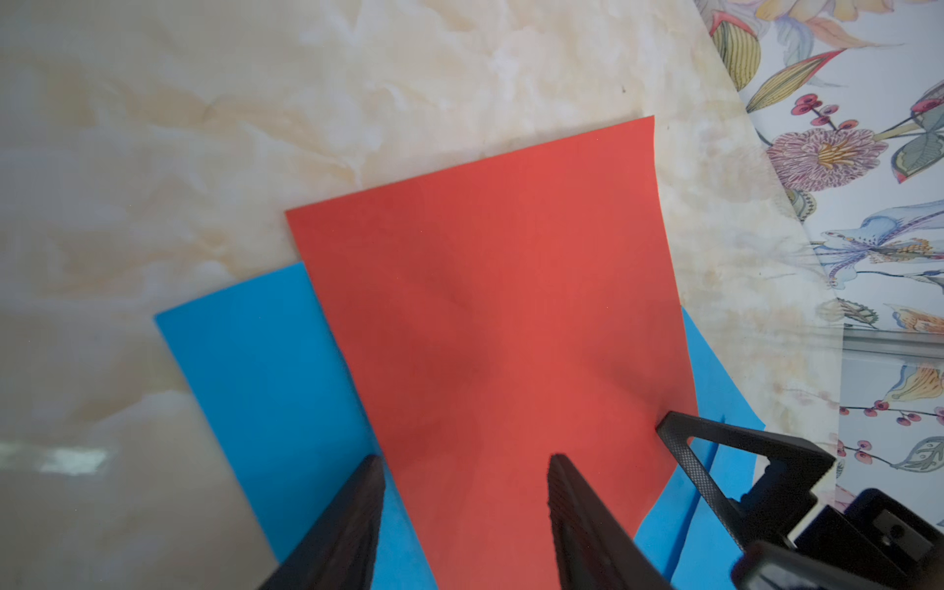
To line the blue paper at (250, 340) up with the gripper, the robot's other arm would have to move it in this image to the right.
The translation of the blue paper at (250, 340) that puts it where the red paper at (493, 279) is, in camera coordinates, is 6.2 cm right, 1.5 cm up and 4.2 cm forward.
